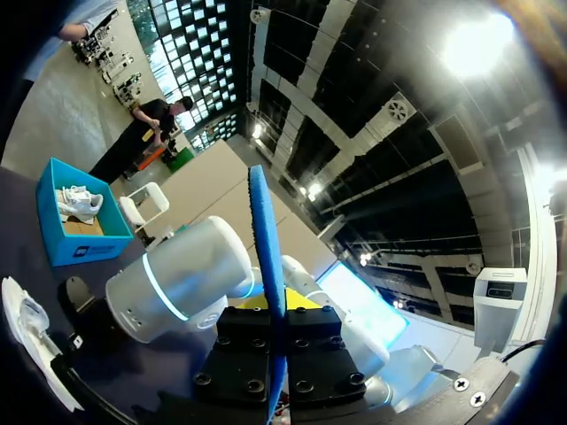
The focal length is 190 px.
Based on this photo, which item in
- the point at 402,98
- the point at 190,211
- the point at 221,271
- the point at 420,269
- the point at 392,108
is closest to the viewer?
the point at 221,271

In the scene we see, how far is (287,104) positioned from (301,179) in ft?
11.155

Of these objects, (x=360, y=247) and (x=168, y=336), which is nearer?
(x=168, y=336)

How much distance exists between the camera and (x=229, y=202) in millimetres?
2264

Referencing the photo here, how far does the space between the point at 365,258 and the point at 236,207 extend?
7228 mm

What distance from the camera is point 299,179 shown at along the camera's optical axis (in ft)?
26.602

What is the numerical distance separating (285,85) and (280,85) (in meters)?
0.249

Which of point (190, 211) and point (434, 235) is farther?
point (434, 235)

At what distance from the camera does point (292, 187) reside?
842.7 centimetres

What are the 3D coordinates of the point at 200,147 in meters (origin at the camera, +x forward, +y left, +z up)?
(7.400, 3.618, 3.098)

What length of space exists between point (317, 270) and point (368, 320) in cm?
81.0

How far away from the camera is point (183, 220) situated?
2150 millimetres

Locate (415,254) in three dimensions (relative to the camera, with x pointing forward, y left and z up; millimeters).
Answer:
(5197, -4600, -1302)

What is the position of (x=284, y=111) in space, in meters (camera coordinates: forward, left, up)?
(5.767, -0.102, 3.668)

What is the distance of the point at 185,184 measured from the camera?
2.267m

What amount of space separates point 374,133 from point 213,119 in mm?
6672

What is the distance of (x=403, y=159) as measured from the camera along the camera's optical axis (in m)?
3.759

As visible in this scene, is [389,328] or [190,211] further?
[190,211]

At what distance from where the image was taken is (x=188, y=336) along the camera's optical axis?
623 mm

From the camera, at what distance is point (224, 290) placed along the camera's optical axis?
202mm

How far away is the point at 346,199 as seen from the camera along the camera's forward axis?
21.682 ft

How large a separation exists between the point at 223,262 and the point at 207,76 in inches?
313.62

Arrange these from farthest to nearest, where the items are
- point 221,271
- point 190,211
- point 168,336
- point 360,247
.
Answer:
point 360,247 > point 190,211 > point 168,336 > point 221,271
